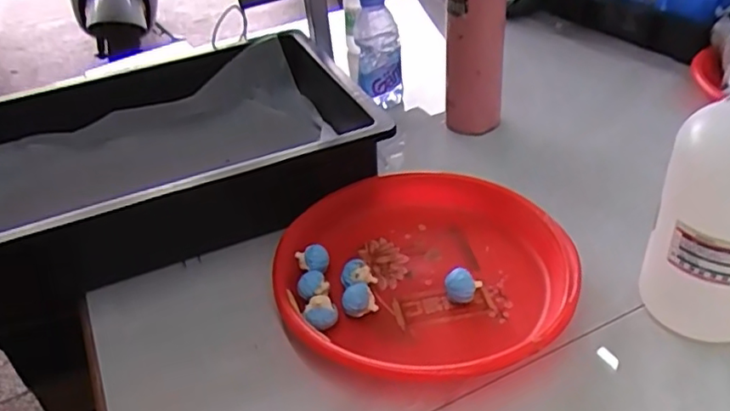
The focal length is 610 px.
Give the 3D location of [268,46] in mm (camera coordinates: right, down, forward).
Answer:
(-126, -206, 783)

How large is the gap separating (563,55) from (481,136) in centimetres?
24.8

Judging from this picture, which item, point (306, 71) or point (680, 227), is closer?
point (680, 227)

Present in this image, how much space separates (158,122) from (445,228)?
0.403 meters

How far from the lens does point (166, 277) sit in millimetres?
582

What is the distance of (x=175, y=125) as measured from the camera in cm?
77.5

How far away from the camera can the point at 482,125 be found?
2.437ft

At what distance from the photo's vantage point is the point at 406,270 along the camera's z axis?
0.561 m

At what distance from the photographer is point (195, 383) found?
48.7 centimetres

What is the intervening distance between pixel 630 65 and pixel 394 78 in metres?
0.330

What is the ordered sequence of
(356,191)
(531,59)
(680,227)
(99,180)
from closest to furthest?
1. (680,227)
2. (356,191)
3. (99,180)
4. (531,59)

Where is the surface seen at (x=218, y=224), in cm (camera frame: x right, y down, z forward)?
(-14.0, 1.8, 57.8)

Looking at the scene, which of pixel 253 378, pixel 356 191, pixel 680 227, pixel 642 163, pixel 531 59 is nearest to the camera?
pixel 680 227

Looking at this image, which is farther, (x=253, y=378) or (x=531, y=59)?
(x=531, y=59)

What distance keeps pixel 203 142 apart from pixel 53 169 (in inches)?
7.31

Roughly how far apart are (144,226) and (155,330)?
9.4cm

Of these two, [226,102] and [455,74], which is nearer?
[455,74]

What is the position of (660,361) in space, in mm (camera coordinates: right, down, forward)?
(226, 119, 467)

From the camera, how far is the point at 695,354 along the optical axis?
46.7 centimetres

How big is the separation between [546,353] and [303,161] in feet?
0.887

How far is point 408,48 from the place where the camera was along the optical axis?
1296 mm

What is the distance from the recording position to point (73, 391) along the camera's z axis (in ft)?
3.597

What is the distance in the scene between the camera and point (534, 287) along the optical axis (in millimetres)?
523
